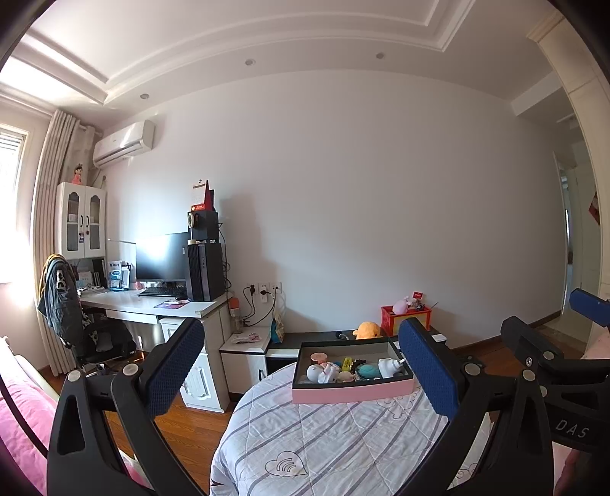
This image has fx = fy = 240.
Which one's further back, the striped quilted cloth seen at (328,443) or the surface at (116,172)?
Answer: surface at (116,172)
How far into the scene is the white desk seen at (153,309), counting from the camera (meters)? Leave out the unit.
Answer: 1.225
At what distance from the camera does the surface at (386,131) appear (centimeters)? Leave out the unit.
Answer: 165.0
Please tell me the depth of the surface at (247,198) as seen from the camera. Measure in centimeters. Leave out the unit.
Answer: 171.8
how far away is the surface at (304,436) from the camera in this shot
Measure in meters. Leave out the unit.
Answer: 0.347
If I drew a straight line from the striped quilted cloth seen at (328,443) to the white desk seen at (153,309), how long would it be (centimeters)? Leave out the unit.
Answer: 132.1
